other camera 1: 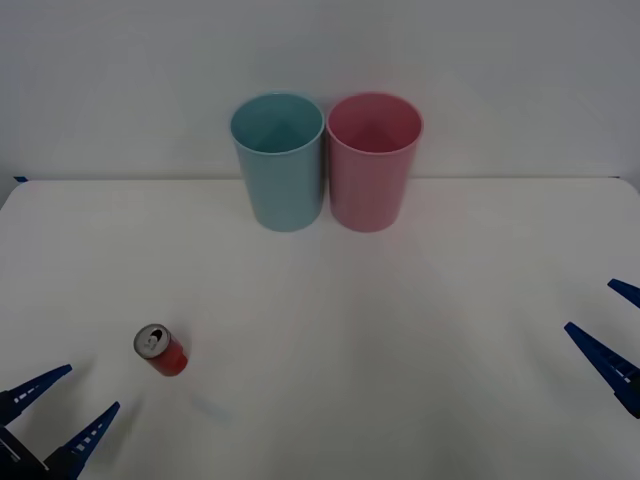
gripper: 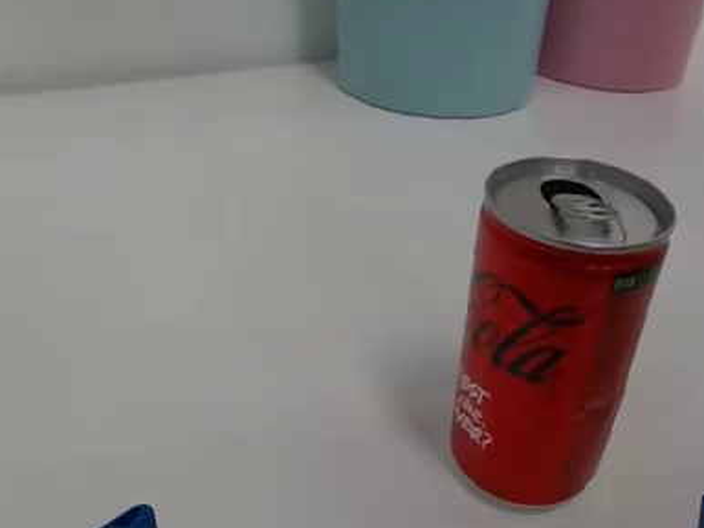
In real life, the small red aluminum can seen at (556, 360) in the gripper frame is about 11.1 centimetres long.
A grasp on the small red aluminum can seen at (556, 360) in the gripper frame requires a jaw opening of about 4.9 centimetres.
